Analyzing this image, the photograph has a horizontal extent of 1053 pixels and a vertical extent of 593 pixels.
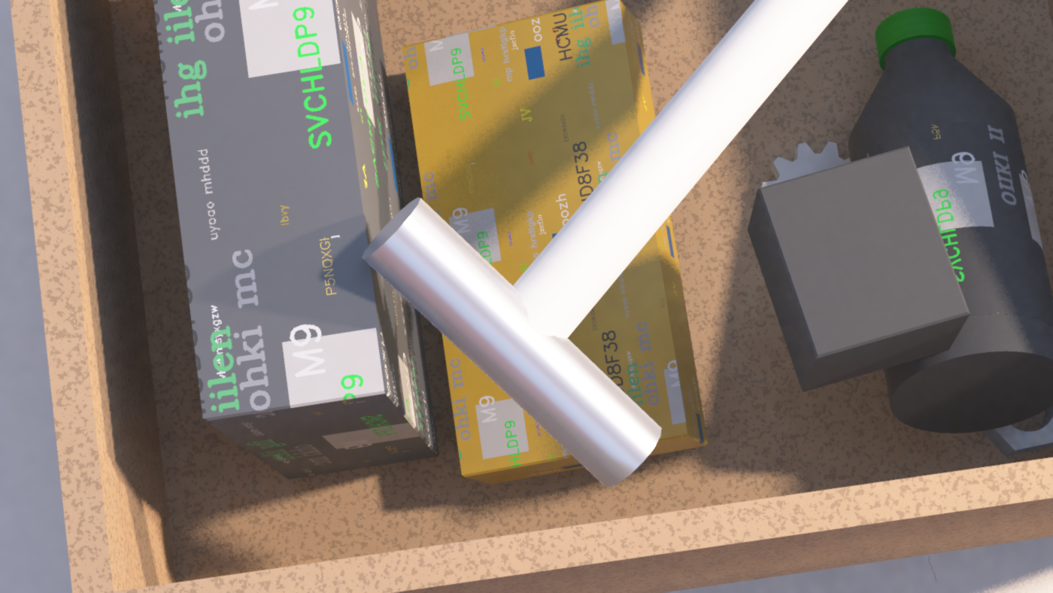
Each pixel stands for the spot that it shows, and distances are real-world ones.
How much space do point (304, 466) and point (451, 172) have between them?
12.4 cm

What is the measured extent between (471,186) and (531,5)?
97 millimetres

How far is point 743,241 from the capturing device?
3.078ft

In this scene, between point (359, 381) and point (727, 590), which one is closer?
point (359, 381)

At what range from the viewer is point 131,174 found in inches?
37.00

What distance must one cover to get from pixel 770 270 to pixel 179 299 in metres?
0.244

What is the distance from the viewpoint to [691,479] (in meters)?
0.919

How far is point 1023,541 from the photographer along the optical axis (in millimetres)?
919

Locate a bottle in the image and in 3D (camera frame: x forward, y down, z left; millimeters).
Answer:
[973, 228], at (855, -24, -161)

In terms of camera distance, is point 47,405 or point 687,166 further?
point 47,405

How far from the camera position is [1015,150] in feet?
2.905

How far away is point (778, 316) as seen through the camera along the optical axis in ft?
2.739

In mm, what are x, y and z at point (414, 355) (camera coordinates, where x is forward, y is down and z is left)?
(876, 22, 41)

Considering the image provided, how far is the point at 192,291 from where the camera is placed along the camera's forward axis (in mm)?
766

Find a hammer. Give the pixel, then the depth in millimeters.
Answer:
(593, 248), 768 millimeters

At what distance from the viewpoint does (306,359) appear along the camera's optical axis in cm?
76.0

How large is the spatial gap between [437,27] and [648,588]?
242 mm

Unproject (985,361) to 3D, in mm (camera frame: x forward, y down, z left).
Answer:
(837, 23, -162)

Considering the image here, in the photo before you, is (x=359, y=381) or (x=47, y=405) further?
(x=47, y=405)
